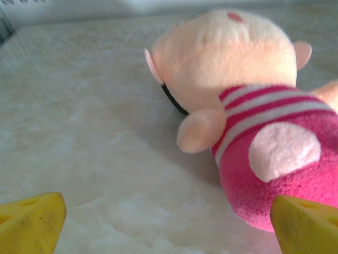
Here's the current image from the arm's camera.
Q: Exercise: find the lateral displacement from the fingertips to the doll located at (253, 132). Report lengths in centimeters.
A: right 4.6
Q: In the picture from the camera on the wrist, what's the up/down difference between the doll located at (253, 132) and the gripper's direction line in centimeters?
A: up 2.1
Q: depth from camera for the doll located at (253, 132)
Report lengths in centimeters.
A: 11.1
